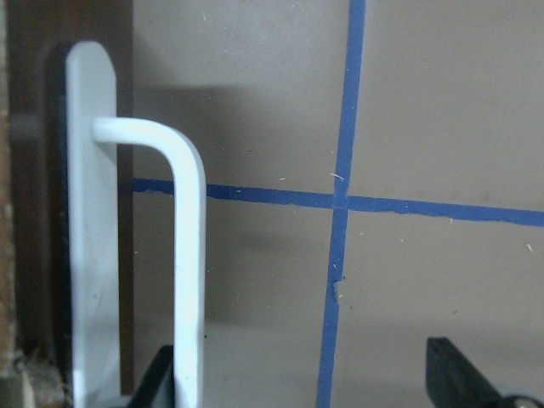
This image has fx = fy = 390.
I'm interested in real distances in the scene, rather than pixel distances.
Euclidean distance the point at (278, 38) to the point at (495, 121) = 0.147 metres
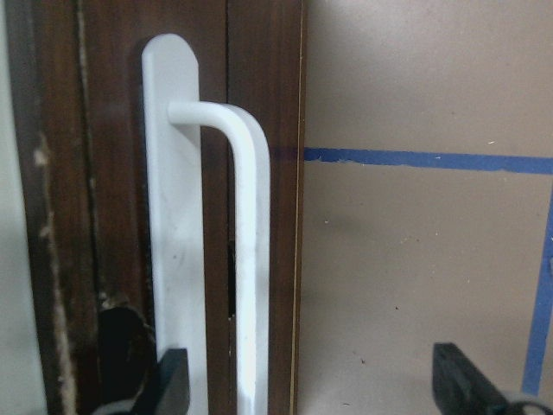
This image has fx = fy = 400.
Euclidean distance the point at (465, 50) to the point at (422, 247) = 0.125 metres
